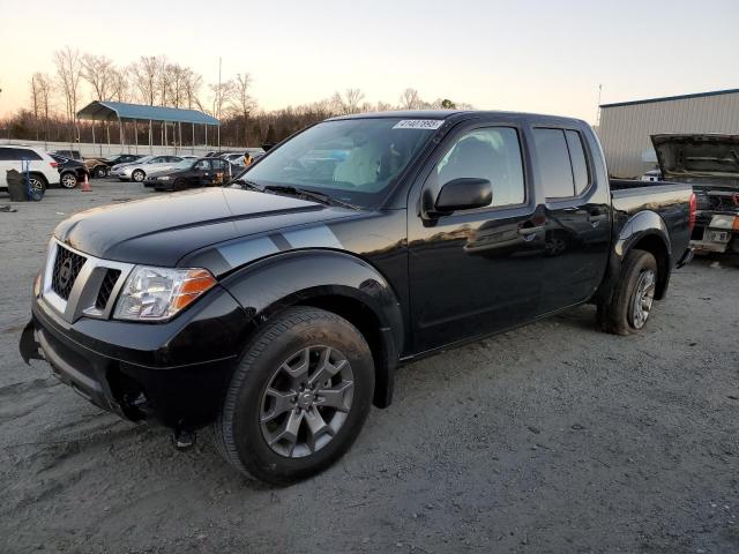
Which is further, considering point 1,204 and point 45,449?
point 1,204

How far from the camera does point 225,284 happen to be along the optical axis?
235cm

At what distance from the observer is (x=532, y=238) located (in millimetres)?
3678

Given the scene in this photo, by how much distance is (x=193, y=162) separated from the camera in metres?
22.4

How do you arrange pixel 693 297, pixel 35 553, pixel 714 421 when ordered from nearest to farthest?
pixel 35 553, pixel 714 421, pixel 693 297

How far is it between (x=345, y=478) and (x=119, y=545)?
104 cm

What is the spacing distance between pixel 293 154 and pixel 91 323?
1961mm

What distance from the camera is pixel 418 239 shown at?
3049 mm

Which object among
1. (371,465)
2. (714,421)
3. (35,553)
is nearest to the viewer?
(35,553)

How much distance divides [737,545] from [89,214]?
11.3 feet

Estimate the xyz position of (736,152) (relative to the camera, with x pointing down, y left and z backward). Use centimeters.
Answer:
(-178, -525, -809)

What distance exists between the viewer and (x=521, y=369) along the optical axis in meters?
4.23

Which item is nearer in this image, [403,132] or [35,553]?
[35,553]

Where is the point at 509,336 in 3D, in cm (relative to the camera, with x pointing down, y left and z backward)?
(52, -123, -495)

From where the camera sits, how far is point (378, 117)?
377cm

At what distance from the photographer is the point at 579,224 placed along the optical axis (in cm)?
407

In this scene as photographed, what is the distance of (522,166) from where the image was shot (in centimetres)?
372

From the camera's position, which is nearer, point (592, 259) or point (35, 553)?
point (35, 553)

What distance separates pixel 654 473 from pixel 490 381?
1.29 metres

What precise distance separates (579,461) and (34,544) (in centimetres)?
257

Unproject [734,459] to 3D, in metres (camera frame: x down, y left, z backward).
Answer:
(0.99, -1.97, -3.05)

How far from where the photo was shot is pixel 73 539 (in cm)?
232

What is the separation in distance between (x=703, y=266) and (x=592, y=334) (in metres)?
4.86
